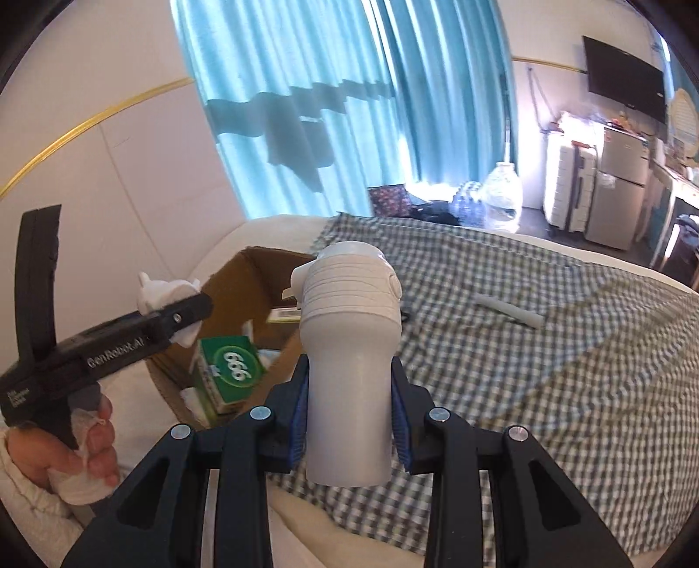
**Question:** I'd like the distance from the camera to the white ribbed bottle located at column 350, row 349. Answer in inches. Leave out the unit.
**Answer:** 3.7

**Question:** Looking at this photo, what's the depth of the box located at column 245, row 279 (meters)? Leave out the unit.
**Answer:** 0.467

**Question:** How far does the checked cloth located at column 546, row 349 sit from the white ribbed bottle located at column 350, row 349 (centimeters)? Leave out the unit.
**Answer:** 37.8

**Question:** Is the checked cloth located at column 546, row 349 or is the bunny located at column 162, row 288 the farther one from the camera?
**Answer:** checked cloth

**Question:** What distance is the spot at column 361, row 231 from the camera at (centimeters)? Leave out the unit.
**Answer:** 61.8

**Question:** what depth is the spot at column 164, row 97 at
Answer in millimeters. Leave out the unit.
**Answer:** 469

